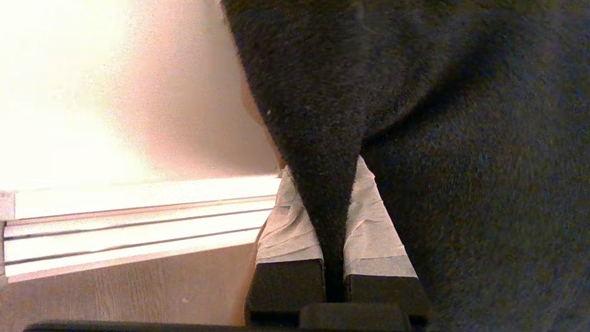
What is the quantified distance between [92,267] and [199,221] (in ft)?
0.71

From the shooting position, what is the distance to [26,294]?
0.53m

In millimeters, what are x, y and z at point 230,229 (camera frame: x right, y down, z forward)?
(-149, 146, 710)

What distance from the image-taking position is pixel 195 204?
67.6 centimetres

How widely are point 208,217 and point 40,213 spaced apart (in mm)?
302

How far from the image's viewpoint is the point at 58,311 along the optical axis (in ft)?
1.83

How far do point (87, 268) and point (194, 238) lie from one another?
0.20 metres

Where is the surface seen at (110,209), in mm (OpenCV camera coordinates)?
(-359, 85, 593)

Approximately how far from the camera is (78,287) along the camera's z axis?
0.58 m

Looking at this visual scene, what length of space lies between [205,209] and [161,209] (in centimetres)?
9.1

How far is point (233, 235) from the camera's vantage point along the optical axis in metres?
0.71

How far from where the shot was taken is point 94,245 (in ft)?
1.89

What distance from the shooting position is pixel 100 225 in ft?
1.92

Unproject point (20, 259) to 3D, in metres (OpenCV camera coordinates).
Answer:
(-0.469, 0.160, 0.514)

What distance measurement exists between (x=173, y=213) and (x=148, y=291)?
0.17 meters

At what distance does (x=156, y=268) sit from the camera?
0.64 metres

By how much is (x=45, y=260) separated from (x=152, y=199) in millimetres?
204

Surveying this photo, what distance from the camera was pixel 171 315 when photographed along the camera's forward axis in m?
0.65
